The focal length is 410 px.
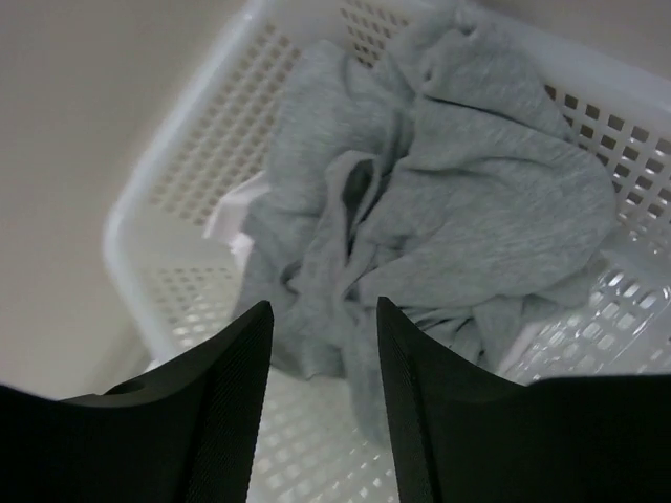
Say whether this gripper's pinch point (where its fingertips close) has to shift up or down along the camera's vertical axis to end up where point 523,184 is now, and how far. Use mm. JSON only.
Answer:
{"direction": "up", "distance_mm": 55}

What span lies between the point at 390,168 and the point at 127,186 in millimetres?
198

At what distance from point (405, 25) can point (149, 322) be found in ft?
0.792

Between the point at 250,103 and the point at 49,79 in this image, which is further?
the point at 250,103

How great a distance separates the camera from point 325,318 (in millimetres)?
287

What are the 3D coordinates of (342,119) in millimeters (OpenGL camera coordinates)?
(3, 95, -289)

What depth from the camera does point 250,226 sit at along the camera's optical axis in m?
0.332

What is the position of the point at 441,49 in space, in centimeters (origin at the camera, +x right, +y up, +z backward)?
(5.4, 10.6, -21.2)

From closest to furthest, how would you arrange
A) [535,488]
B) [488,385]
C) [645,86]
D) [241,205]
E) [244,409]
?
[535,488] → [488,385] → [244,409] → [645,86] → [241,205]

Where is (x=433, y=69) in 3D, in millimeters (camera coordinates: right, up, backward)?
(51, 98, -216)

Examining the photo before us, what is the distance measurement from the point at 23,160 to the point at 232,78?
0.471 ft

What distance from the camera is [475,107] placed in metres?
0.210

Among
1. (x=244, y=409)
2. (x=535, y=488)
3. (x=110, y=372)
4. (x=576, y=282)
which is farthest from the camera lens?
(x=110, y=372)

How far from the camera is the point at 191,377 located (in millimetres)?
81

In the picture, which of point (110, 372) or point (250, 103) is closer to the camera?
point (250, 103)

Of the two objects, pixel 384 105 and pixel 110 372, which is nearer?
pixel 384 105

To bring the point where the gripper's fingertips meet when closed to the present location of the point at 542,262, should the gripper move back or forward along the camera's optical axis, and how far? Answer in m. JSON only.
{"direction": "forward", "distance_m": 0.057}

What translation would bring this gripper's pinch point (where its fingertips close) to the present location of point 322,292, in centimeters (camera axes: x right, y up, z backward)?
(-0.5, -0.7, -13.9)

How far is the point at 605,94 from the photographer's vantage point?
0.544ft

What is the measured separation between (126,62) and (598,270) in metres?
0.315

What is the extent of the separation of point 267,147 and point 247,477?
265mm

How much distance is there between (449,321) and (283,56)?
216 millimetres

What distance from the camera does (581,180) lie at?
197 millimetres

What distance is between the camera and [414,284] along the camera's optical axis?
0.237 m

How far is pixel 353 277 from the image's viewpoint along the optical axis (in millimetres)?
264

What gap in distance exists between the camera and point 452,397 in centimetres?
6.3

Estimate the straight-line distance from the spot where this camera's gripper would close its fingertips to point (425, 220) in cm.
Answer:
11.5
